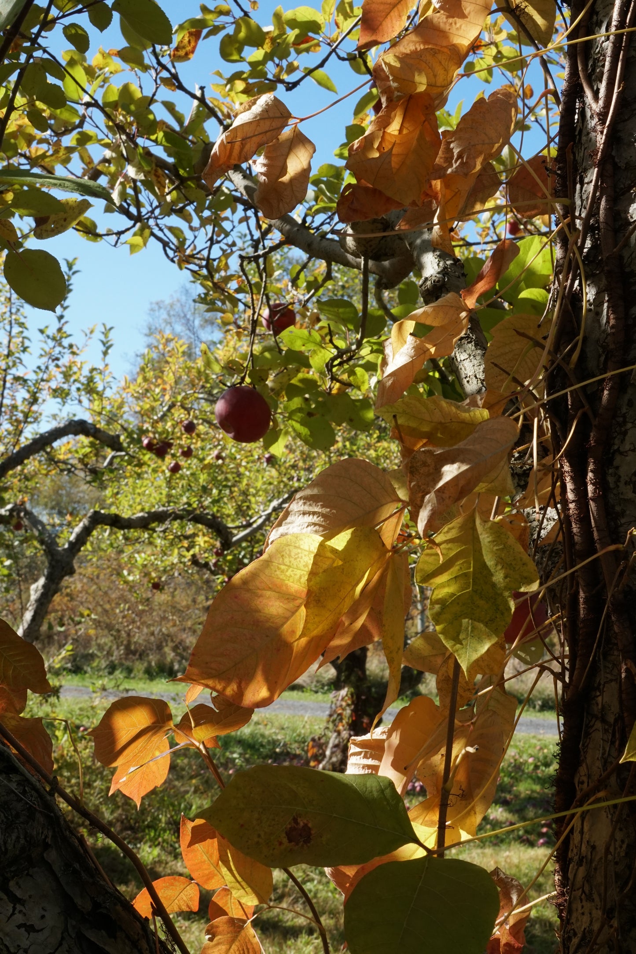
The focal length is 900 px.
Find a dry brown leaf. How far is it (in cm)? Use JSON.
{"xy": [339, 501], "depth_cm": 55.9}
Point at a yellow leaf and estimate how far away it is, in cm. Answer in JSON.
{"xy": [473, 583], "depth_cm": 49.4}
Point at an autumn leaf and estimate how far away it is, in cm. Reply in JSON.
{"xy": [282, 612], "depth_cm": 55.0}
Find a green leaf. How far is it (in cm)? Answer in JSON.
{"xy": [311, 816], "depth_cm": 48.4}
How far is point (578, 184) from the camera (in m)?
0.73
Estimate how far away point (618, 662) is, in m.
0.65
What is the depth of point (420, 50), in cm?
64.6
